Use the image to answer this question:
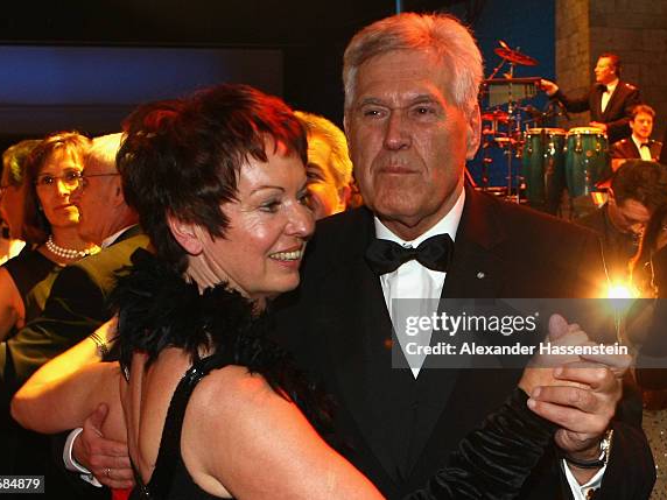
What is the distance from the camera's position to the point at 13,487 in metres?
3.53

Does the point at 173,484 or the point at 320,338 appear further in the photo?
the point at 320,338

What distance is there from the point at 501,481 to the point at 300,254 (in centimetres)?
60

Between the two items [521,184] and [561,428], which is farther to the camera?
[521,184]

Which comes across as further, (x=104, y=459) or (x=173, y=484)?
(x=104, y=459)

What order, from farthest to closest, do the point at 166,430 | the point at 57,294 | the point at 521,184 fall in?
1. the point at 521,184
2. the point at 57,294
3. the point at 166,430

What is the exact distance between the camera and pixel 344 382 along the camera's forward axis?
2403mm

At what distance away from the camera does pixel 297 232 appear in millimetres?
2009

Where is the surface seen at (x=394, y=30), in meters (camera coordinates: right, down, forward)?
(0.15, -0.55, 2.56)

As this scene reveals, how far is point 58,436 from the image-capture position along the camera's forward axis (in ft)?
8.50

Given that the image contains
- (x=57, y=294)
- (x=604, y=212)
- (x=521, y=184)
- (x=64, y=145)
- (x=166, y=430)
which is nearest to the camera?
(x=166, y=430)

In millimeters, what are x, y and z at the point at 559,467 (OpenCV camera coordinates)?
(501, 485, 2247)

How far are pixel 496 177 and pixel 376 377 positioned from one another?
10.7m

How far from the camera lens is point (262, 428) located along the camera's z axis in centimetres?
168

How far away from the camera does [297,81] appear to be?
1559cm

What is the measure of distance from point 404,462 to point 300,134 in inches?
31.6

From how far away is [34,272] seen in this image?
396 cm

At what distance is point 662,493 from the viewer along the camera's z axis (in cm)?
401

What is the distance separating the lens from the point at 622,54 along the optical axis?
12.0 metres

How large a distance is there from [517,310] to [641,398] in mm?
1527

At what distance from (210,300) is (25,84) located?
14.8 metres

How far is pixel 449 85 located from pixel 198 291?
3.13ft

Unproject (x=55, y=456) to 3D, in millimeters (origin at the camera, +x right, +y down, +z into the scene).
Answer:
(-725, 538, 2629)
